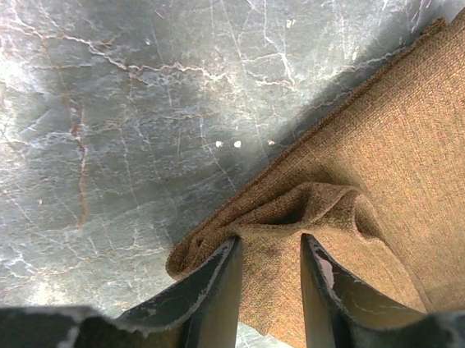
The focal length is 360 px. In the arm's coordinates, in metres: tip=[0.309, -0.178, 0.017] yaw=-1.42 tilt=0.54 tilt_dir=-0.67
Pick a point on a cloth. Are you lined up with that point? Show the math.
Cloth: at (394, 182)
Where the gripper would land: (268, 242)
Error right in the image ≈ 0.066 m
Error up in the image ≈ 0.013 m
Image right, in the arm's axes = (cos(yaw), sin(yaw)) = (cos(-1.42), sin(-1.42)) = (0.150, -0.989)
Image up, in the arm's axes = (-sin(yaw), cos(yaw)) = (0.989, 0.150)
Move = error right · image right + error up · image up = 0.066 · (0.150, -0.989) + 0.013 · (0.989, 0.150) = (0.023, -0.063) m
Target = tip + move = (0.309, -0.178) + (0.023, -0.063) = (0.332, -0.241) m
Distance to move = √(0.023² + (-0.063)²) = 0.067 m
Lined up (within 0.02 m)? 0.067 ≥ 0.02, so no
